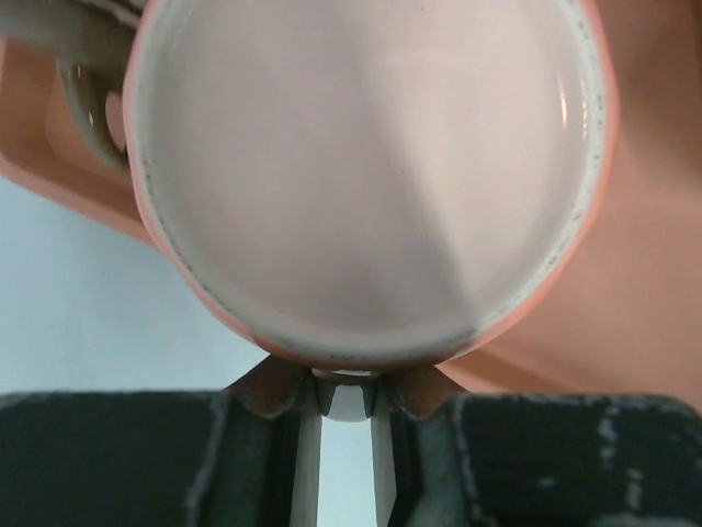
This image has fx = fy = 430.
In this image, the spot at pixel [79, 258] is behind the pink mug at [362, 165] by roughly 14.1 centimetres.
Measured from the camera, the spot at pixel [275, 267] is 7.4 centimetres away.
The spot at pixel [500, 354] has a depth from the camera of 17.9 centimetres.
